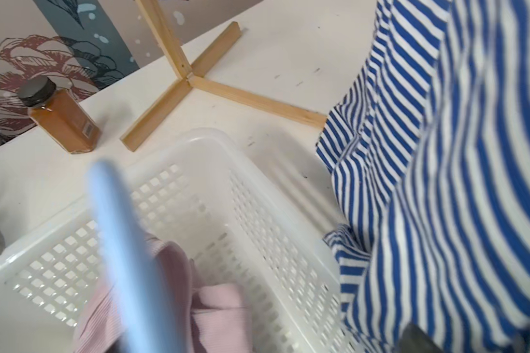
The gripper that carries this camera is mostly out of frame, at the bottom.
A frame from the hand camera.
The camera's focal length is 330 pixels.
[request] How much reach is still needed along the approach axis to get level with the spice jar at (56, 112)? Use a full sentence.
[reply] The gripper's remaining advance to be level with the spice jar at (56, 112) is 338 millimetres.
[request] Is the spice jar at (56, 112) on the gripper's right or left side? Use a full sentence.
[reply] With the gripper as reference, the spice jar at (56, 112) sits to the left.
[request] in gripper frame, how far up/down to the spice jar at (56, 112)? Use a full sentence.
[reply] The up/down move of the end effector in its own frame that lines it up with the spice jar at (56, 112) is 56 millimetres down.
